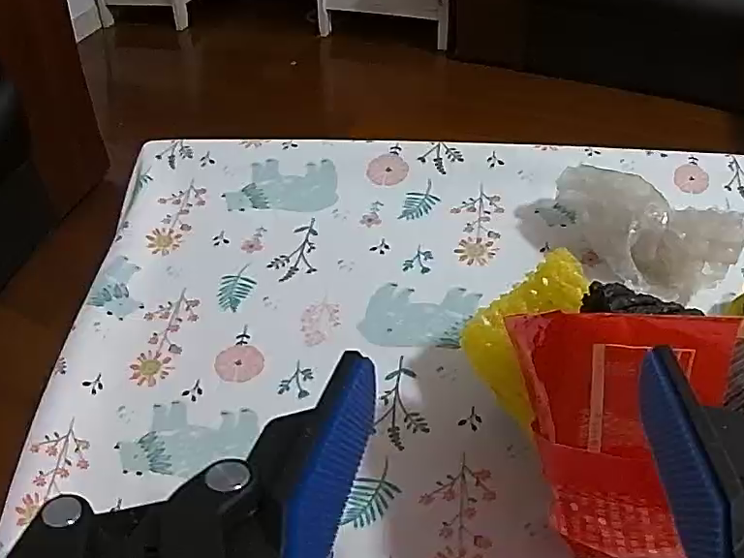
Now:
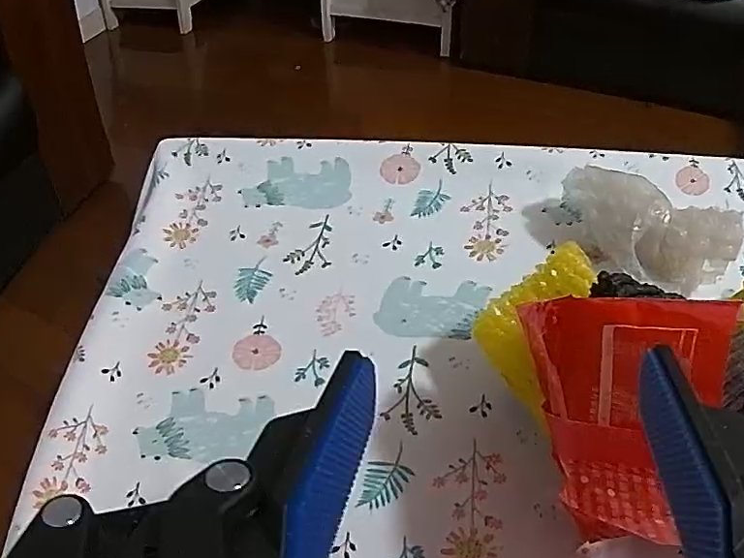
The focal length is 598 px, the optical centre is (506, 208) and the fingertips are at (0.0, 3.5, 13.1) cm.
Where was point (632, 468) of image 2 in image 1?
[623, 497]
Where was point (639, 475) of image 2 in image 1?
[631, 503]
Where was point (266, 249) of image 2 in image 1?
[250, 255]
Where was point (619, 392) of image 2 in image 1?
[610, 415]
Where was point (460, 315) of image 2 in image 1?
[448, 323]
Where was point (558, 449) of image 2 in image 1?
[547, 470]
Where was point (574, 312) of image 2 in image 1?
[563, 329]
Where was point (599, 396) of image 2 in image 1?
[589, 418]
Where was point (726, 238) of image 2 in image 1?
[725, 240]
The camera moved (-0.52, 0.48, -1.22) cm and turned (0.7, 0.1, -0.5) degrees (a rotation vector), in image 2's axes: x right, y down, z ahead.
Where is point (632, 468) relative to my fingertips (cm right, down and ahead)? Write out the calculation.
In image 1: (623, 497)
Lens distortion: too large to triangulate
Depth ≈ 15.6 cm
Right of the camera ≈ 3.6 cm
Down from the camera ≈ 7.4 cm
From the fingertips = (right, down, depth) - fingertips = (3.6, 7.4, 15.6) - (0.0, 3.5, 13.1) = (3.6, 3.9, 2.5) cm
Is that point where the fingertips would close? no
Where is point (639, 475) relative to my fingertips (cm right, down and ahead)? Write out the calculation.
In image 1: (631, 503)
Lens distortion: too large to triangulate
Depth ≈ 15.6 cm
Right of the camera ≈ 3.8 cm
Down from the camera ≈ 7.6 cm
From the fingertips = (right, down, depth) - fingertips = (3.8, 7.6, 15.6) - (0.0, 3.5, 13.1) = (3.8, 4.1, 2.5) cm
Is that point where the fingertips would close? no
